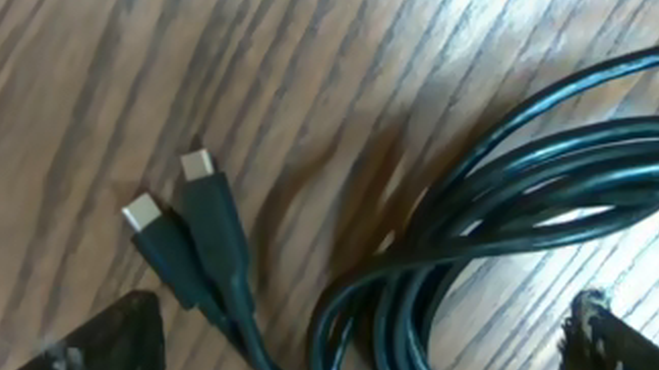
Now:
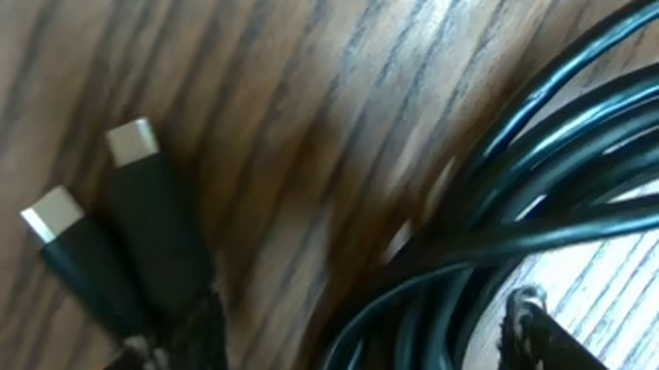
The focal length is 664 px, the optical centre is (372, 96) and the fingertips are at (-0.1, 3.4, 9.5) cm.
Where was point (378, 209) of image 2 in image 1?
[372, 218]
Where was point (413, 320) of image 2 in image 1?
[387, 302]
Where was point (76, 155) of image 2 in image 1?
[158, 170]
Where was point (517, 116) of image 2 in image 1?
[472, 159]
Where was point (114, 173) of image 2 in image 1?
[184, 185]
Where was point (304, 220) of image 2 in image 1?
[317, 223]
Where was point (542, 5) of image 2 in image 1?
[499, 75]
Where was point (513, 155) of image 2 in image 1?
[462, 189]
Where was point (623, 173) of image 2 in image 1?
[536, 208]
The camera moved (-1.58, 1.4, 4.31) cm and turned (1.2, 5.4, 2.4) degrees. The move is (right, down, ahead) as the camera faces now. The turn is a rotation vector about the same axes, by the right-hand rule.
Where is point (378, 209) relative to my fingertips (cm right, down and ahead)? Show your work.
In image 1: (372, 218)
Lens distortion: small
With the camera's turn undone = (372, 218) rotated by (-1.2, -5.4, -2.4) degrees = (315, 234)
Parallax in x = 315 - 378 = -63 px
Pixels from centre = 315 - 372 = -57 px
Depth = (focal length * move right - pixels from centre * move ahead) / parallax = (664 * (-1.58) - (-57) * 4.31) / (-63) = (-1049.12 - (-245.67)) / (-63) = -803.45 / (-63) = 12.8 cm
Right of the camera = (x - centre x) * depth / focal length = (378 - 372) * 12.8 / 664 = 0.1 cm
Down from the camera = (y - centre y) * depth / focal length = (209 - 96) * 12.8 / 664 = 2.2 cm
From the fingertips = (right, down, depth) - fingertips = (0.1, 2.2, 12.8) - (-0.1, 3.4, 9.5) = (0.2, -1.2, 3.3) cm
Between the fingers? no
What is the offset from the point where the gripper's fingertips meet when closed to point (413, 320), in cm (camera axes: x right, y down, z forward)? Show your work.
In image 1: (387, 302)
Lens distortion: small
With the camera's turn undone = (387, 302) rotated by (-1.2, -5.4, -2.4) degrees = (333, 318)
Parallax in x = 333 - 413 = -80 px
Pixels from centre = 333 - 372 = -39 px
Depth = (focal length * move right - pixels from centre * move ahead) / parallax = (664 * (-1.58) - (-39) * 4.31) / (-80) = (-1049.12 - (-168.09)) / (-80) = -881.03 / (-80) = 11.0 cm
Right of the camera = (x - centre x) * depth / focal length = (413 - 372) * 11.0 / 664 = 0.7 cm
Down from the camera = (y - centre y) * depth / focal length = (320 - 96) * 11.0 / 664 = 3.7 cm
From the fingertips = (right, down, depth) - fingertips = (0.7, 3.7, 11.0) - (-0.1, 3.4, 9.5) = (0.8, 0.3, 1.5) cm
Between the fingers? maybe
